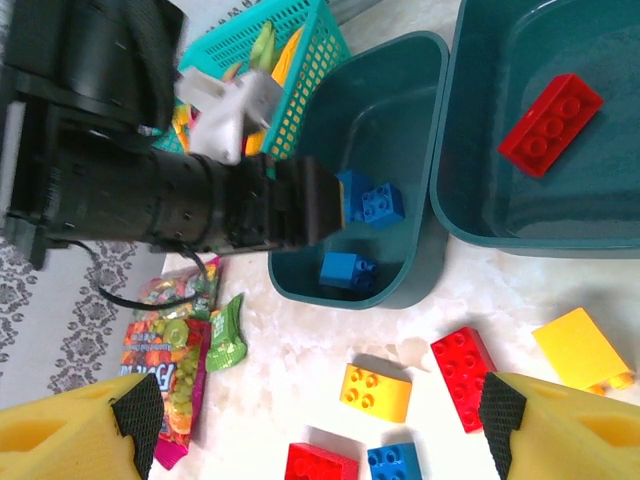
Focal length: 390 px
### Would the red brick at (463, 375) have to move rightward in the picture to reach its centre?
no

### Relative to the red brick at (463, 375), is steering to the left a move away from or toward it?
away from

